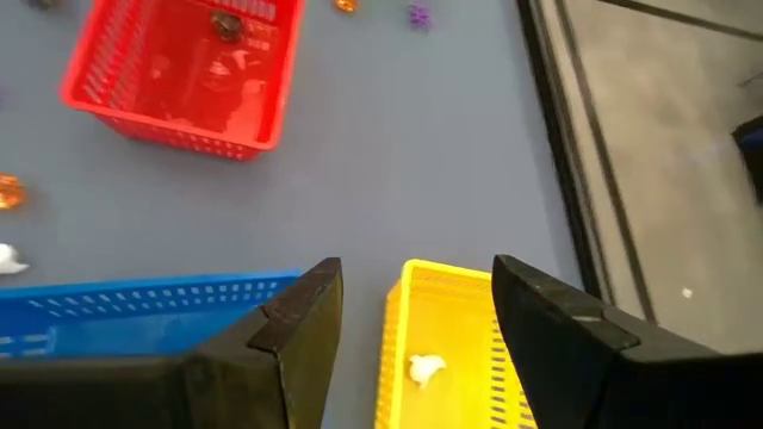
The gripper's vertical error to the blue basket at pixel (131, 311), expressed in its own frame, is 0.08m down.
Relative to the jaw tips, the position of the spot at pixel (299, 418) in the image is lower.
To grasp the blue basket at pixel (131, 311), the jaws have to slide left.
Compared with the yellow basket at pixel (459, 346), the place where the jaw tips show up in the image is higher.
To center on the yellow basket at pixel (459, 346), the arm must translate right.
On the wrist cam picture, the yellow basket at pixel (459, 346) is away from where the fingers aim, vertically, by 0.15m down.
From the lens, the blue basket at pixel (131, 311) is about 0.22m away.
